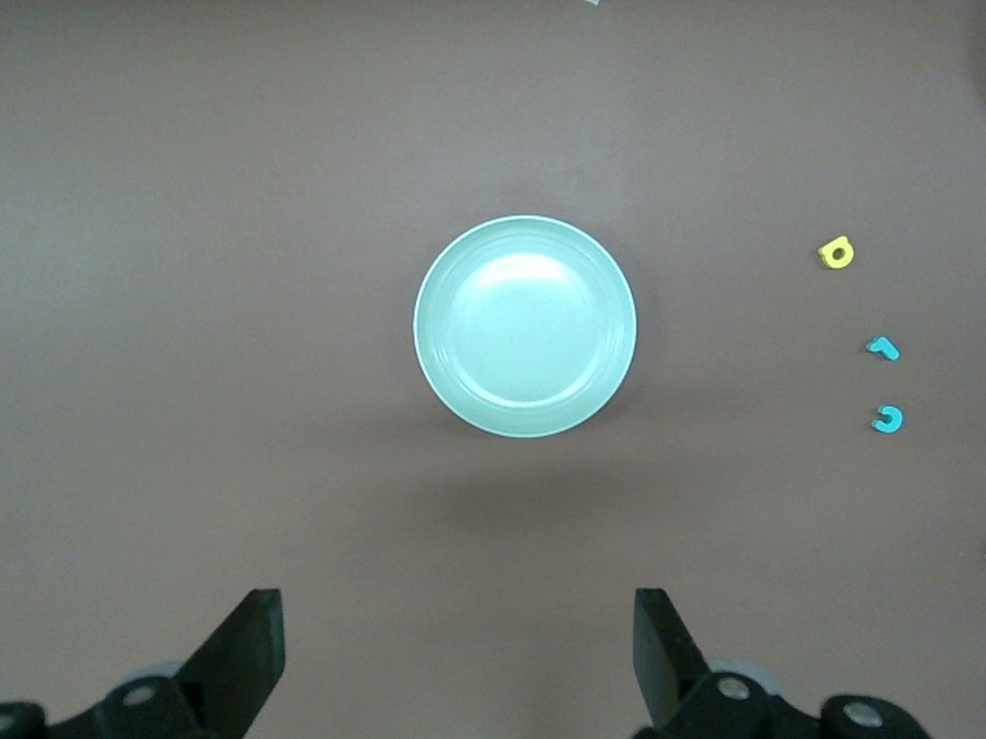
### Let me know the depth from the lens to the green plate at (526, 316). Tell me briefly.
Approximately 549 mm.

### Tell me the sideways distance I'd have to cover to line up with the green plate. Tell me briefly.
Looks like 36 mm to the right.

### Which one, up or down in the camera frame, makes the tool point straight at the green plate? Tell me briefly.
Shift up.

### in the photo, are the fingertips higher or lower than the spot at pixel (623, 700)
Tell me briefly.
In the photo, the fingertips appear higher than the spot at pixel (623, 700).

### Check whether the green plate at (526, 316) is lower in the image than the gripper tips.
No.

